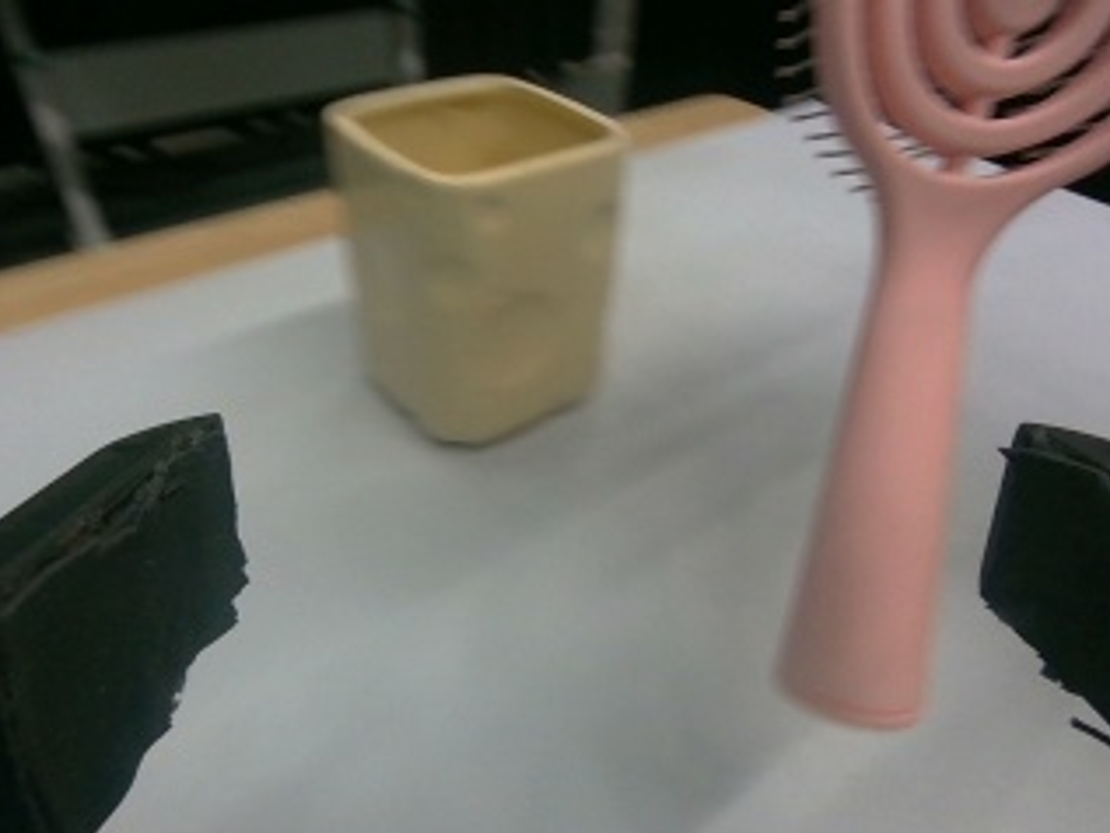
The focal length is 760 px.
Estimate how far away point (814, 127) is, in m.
0.572
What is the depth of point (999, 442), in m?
0.313
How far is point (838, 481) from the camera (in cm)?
15.5
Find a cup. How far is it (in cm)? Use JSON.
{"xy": [460, 320], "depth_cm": 25.0}
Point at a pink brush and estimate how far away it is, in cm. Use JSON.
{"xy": [1020, 82], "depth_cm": 13.9}
